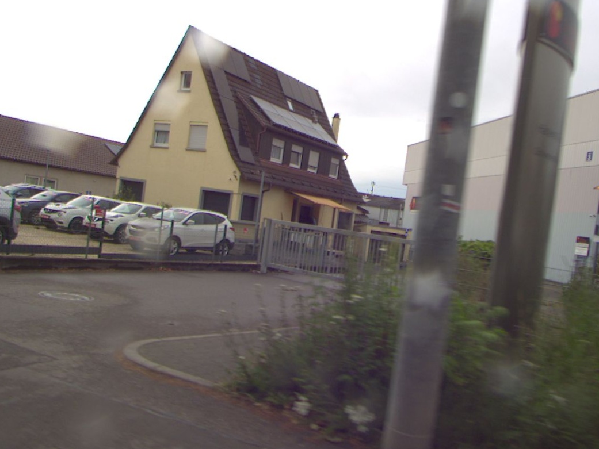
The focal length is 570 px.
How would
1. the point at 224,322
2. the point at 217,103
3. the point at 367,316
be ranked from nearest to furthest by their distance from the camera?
the point at 367,316, the point at 224,322, the point at 217,103

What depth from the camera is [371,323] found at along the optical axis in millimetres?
4479

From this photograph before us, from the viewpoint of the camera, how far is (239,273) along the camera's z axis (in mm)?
16167

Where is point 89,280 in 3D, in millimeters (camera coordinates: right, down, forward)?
(-3982, 1032, 10960)

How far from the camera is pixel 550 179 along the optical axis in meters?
5.09

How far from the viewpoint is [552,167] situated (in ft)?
16.7

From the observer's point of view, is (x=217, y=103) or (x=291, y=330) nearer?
(x=291, y=330)

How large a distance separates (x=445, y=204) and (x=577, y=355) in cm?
183

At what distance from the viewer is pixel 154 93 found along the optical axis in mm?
30030

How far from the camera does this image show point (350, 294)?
15.2 feet

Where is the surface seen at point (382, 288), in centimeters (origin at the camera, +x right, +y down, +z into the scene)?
(70, 52, 470)

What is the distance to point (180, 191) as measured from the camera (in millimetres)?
28933

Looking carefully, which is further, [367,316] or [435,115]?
[367,316]

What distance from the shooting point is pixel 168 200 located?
96.3 feet

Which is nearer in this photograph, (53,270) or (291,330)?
(291,330)

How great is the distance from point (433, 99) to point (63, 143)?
44.4 m

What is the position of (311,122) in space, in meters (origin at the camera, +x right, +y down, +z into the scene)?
(0.78, -6.01, 34.97)

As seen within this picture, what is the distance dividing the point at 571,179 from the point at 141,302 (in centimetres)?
3540

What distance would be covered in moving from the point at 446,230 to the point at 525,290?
6.61 ft

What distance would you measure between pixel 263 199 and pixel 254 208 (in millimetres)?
643

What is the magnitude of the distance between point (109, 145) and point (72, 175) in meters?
7.77

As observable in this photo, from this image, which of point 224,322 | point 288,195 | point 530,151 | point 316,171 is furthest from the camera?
point 316,171

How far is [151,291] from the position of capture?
1058 centimetres
